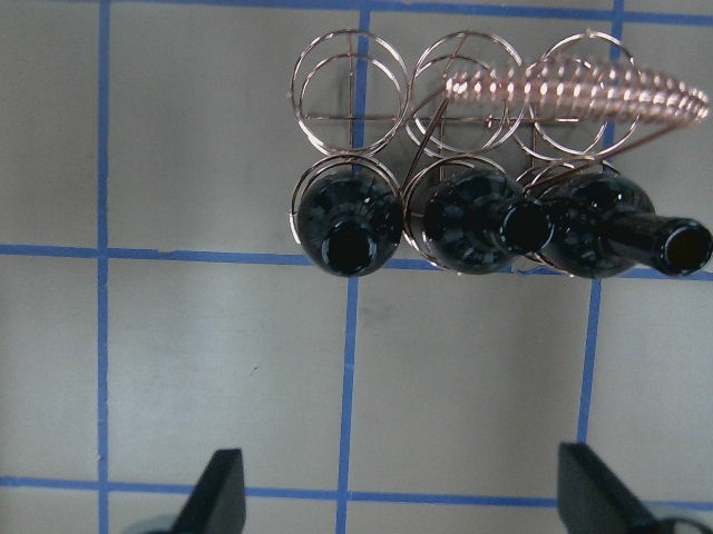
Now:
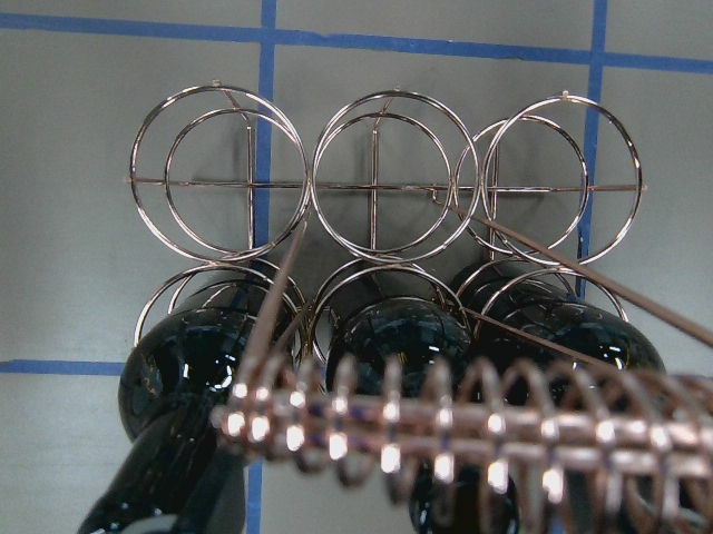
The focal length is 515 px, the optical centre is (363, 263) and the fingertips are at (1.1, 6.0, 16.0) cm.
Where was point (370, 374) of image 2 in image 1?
[453, 212]
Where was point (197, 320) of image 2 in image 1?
[338, 176]
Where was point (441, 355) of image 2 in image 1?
[504, 197]
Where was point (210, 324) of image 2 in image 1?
[348, 177]
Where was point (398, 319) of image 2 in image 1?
[471, 175]
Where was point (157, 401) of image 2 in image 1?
[328, 219]
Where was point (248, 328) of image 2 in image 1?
[373, 182]
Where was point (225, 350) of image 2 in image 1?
[363, 192]
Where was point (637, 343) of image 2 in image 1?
[641, 195]
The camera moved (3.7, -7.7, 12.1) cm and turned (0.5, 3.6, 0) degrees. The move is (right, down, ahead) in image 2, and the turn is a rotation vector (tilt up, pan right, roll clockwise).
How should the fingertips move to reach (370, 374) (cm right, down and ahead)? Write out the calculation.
In image 1: (453, 212)
Lens distortion: small
Corrected for the turn = (453, 212) rotated by (-0.5, -3.6, 0) degrees = (420, 217)
Disparity in y = 217 − 374 = -157 px
Pixels from centre = 217 − 263 = -46 px
Depth = (focal length × move down − pixels from centre × move ahead) / disparity = (515 × (-7.7) − (-46) × 12.1) / (-157) = (-3965.5 − (-556.6)) / (-157) = -3408.9 / (-157) = 21.7 cm
Right of the camera = (x − centre x) × depth / focal length = (370 − 363) × 21.7 / 515 = 0.3 cm
Down from the camera = (y − centre y) × depth / focal length = (374 − 263) × 21.7 / 515 = 4.7 cm
Offset = (right, down, depth) − fingertips = (0.3, 4.7, 21.7) − (1.1, 6.0, 16.0) = (-0.8, -1.3, 5.7) cm
Between the fingers? no
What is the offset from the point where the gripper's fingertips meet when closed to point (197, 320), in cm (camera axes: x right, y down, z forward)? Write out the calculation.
In image 1: (338, 176)
Lens distortion: small
Corrected for the turn = (338, 176) rotated by (-0.5, -3.6, 0) degrees = (305, 180)
Disparity in y = 180 − 320 = -140 px
Pixels from centre = 180 − 263 = -83 px
Depth = (focal length × move down − pixels from centre × move ahead) / disparity = (515 × (-7.7) − (-83) × 12.1) / (-140) = (-3965.5 − (-1004.3)) / (-140) = -2961.2 / (-140) = 21.2 cm
Right of the camera = (x − centre x) × depth / focal length = (197 − 363) × 21.2 / 515 = -6.8 cm
Down from the camera = (y − centre y) × depth / focal length = (320 − 263) × 21.2 / 515 = 2.3 cm
Offset = (right, down, depth) − fingertips = (-6.8, 2.3, 21.2) − (1.1, 6.0, 16.0) = (-7.9, -3.7, 5.2) cm
Between the fingers? no
